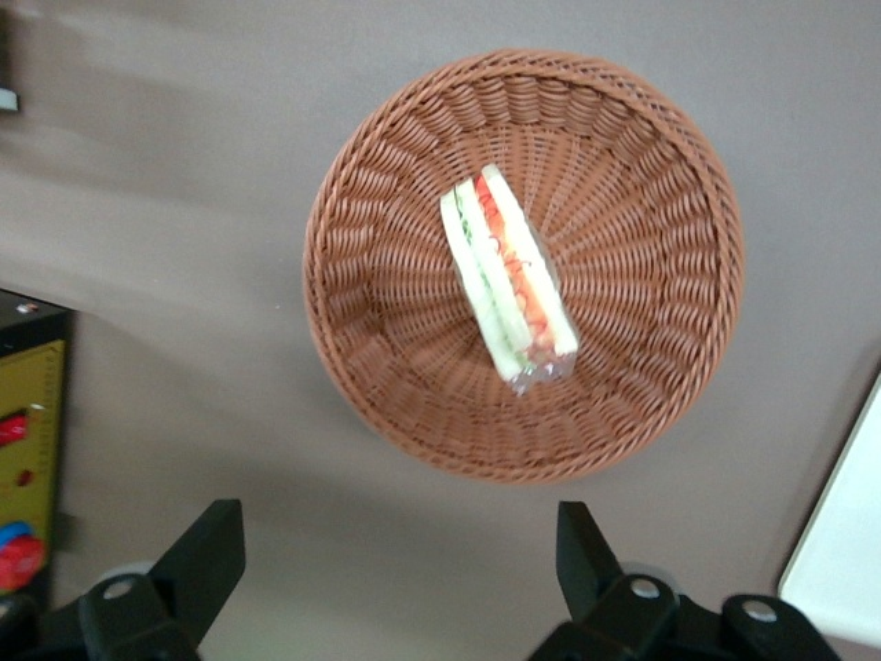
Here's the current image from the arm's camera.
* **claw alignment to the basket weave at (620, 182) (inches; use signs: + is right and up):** 5.4, 4.9
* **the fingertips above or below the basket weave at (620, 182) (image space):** below
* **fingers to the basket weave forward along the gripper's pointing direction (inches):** 9.2
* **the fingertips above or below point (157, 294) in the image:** below
